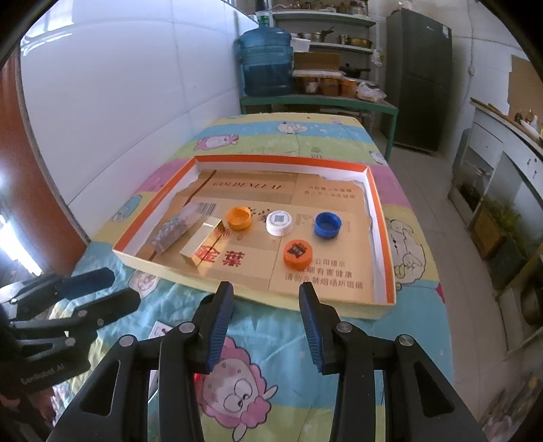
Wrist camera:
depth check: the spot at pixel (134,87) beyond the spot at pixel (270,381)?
Yes.
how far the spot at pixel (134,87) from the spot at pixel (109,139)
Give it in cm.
13.2 cm.
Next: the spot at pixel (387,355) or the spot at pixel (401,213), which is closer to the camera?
The spot at pixel (387,355).
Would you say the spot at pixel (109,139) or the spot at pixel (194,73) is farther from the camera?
The spot at pixel (194,73).
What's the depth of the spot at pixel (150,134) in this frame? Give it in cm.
37.7 cm.
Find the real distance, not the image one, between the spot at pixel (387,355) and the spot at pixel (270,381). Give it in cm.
10.9 cm.
